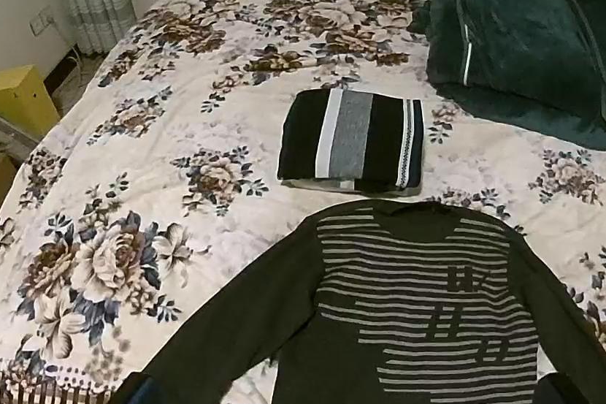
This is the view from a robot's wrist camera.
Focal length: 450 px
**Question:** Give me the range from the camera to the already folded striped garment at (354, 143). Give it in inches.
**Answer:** I'd say 32.3 in.

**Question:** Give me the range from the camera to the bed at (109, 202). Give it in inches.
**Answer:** I'd say 32.7 in.

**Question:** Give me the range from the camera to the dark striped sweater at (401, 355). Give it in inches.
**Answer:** I'd say 25.9 in.

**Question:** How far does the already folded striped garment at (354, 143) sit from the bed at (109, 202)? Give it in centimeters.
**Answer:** I get 50.7 cm.

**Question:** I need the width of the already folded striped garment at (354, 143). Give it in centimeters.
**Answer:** I'd say 26.6 cm.

